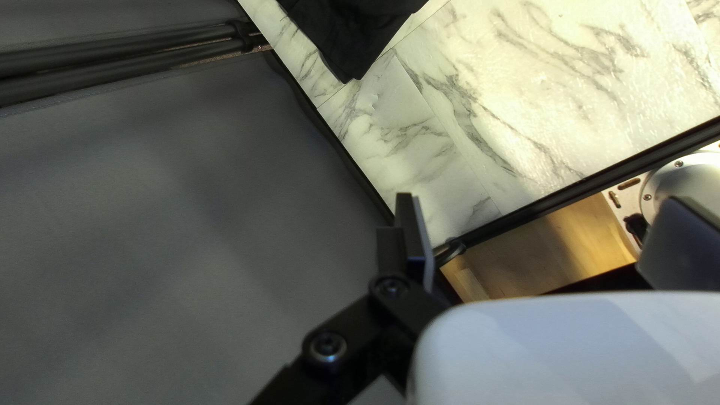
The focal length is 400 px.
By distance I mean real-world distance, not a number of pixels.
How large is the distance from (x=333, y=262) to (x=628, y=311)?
0.499 metres

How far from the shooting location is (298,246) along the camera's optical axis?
0.535 metres

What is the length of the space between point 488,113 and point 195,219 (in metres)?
0.415

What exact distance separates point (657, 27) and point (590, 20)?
73 millimetres

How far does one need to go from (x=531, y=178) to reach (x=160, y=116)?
1.653ft

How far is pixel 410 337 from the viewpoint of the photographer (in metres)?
0.097

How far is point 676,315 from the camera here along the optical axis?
78 mm

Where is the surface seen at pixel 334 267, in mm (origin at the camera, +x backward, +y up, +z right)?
(-565, -74, -39)

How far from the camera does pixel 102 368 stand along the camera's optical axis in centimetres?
32.6

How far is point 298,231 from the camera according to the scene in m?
0.547

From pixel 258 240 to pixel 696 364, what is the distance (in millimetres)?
460

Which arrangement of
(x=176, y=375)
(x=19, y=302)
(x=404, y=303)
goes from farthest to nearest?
(x=176, y=375)
(x=19, y=302)
(x=404, y=303)

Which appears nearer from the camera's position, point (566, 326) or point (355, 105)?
point (566, 326)

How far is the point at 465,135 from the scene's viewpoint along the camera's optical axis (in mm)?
611

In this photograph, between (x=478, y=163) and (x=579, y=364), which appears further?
(x=478, y=163)

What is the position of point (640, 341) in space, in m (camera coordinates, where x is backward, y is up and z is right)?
(-0.073, -0.023, 0.049)

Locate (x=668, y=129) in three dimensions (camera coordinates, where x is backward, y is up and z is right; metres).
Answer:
(-0.524, 0.107, 0.390)

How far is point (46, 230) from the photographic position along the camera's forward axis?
0.344 meters

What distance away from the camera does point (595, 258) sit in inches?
25.11

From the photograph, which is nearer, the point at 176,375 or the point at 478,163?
the point at 176,375

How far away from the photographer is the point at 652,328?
0.076 meters

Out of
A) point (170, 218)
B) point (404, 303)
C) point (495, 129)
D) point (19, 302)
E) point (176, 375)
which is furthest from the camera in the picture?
point (495, 129)

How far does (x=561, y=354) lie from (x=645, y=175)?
23.66 inches
